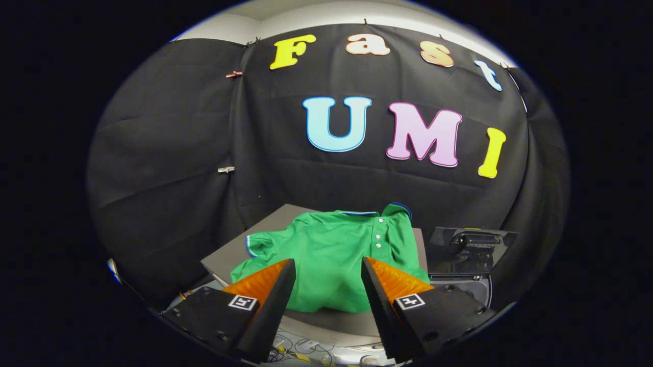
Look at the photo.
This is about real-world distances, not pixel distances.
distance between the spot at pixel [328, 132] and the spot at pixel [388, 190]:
43.8 centimetres
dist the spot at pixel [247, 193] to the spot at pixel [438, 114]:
118.3 centimetres
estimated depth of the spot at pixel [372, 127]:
69.5 centimetres
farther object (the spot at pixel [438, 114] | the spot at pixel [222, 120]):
The spot at pixel [222, 120]
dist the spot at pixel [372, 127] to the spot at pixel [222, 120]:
80.1 centimetres
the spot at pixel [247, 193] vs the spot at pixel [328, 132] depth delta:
18.8 centimetres
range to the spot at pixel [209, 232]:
75.1 centimetres
